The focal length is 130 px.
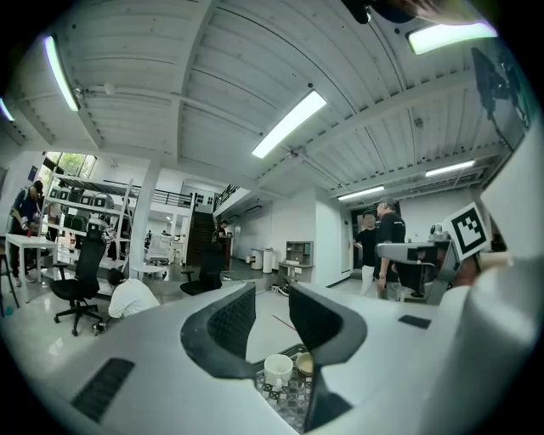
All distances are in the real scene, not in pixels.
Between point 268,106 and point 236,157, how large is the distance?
130.4 centimetres

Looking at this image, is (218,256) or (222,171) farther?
(222,171)

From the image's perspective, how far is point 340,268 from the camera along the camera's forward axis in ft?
11.72

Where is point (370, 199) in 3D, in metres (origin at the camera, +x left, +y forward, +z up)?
(-3.497, 3.775, 0.717)

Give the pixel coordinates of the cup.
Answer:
(278, 369)

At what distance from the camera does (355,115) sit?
1254 millimetres

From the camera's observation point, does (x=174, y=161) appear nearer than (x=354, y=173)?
Yes

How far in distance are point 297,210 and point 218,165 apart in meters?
2.45

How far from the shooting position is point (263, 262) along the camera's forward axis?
13.045ft

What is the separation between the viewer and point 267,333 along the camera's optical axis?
1364mm

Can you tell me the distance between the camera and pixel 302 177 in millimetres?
3123

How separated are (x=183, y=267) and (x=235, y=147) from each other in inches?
143.65

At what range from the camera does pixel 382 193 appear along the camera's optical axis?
3.24 m

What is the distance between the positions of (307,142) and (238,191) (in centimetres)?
301.4

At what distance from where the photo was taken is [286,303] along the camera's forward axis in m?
2.31

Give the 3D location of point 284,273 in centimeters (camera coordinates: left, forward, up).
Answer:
(-41.6, 345.8, -153.7)

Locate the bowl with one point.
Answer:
(303,363)

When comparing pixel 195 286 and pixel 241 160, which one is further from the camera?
pixel 241 160

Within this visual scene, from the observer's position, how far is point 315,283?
285.5 centimetres
